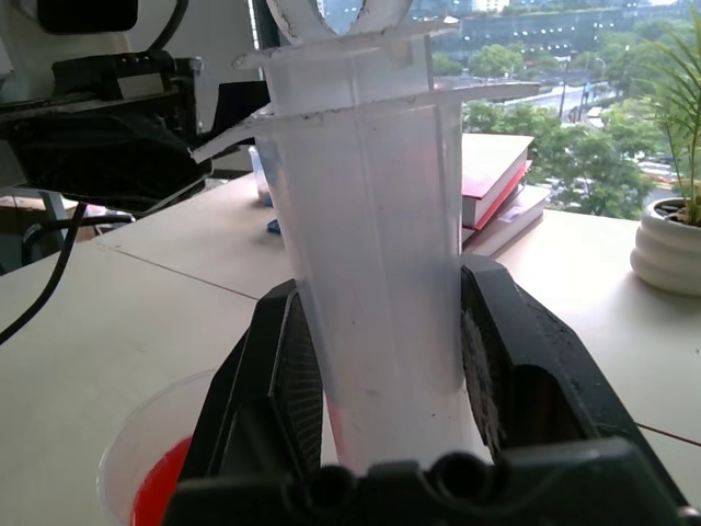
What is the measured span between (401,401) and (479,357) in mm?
25

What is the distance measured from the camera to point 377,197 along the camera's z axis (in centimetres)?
7.6

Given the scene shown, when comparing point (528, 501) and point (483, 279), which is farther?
point (483, 279)

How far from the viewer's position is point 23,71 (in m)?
0.15

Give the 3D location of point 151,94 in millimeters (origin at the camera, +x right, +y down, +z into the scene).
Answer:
(-73, -63, 162)

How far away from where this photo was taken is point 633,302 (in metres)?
0.39

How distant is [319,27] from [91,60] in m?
0.12

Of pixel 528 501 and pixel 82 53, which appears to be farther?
pixel 82 53

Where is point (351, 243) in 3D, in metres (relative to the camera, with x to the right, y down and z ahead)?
(0.001, -0.003, 0.079)

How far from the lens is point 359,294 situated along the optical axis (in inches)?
3.24

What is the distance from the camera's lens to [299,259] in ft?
0.28

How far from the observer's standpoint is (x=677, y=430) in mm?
267

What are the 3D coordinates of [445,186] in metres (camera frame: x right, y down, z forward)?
(0.018, -0.013, 0.077)

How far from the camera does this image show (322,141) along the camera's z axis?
0.07 meters

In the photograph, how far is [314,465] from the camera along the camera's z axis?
0.07 metres

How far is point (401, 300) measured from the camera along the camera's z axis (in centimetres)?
8.3

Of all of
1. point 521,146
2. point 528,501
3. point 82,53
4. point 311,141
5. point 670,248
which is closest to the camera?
point 528,501

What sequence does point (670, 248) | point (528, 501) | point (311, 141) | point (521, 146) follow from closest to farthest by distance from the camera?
1. point (528, 501)
2. point (311, 141)
3. point (670, 248)
4. point (521, 146)

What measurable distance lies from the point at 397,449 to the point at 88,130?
0.402ft

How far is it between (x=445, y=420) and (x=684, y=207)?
45.3 cm

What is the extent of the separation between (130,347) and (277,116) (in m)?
0.38

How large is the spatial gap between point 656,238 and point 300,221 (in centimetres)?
43.5

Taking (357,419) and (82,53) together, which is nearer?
(357,419)
